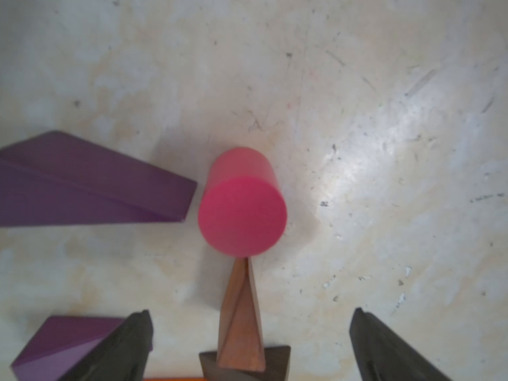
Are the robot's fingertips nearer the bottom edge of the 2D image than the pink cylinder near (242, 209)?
Yes.
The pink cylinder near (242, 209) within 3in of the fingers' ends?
Yes.
